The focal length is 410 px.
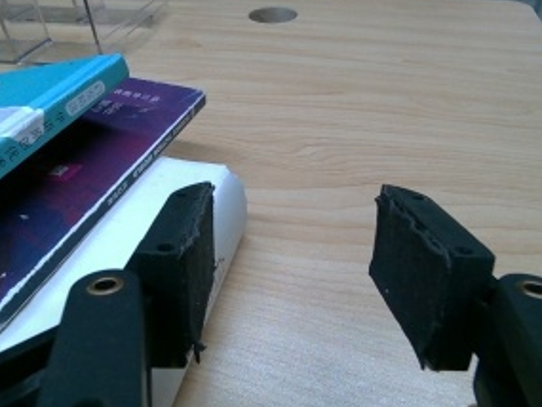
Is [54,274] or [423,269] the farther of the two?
[54,274]

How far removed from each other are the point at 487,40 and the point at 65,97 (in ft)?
1.150

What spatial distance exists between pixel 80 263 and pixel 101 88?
6.7 centimetres

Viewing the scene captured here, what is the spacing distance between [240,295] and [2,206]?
0.093 metres

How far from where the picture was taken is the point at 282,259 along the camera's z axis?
0.597 feet

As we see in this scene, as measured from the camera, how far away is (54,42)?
1.214ft

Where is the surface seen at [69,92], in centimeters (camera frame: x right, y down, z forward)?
(-7.0, -3.9, 14.1)

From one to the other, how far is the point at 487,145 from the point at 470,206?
60 mm

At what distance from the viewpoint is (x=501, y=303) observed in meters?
0.070

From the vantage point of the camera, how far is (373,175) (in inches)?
8.81

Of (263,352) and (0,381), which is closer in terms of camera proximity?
(0,381)

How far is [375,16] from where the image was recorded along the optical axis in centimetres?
40.7

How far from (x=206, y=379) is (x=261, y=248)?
0.063m

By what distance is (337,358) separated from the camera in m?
0.148

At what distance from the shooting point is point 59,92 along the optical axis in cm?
14.2

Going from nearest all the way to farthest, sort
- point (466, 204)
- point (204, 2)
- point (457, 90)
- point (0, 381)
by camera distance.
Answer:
point (0, 381) → point (466, 204) → point (457, 90) → point (204, 2)

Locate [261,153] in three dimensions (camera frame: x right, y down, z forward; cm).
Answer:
(-0.6, -2.9, 24.1)

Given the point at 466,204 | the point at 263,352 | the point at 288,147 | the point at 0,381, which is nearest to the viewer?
the point at 0,381

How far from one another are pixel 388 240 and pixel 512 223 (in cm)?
13.1

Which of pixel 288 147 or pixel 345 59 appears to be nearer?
pixel 288 147

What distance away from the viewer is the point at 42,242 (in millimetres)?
129

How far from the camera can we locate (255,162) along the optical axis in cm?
23.4

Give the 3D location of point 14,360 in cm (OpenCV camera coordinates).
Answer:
(-4.0, 2.4, 6.3)
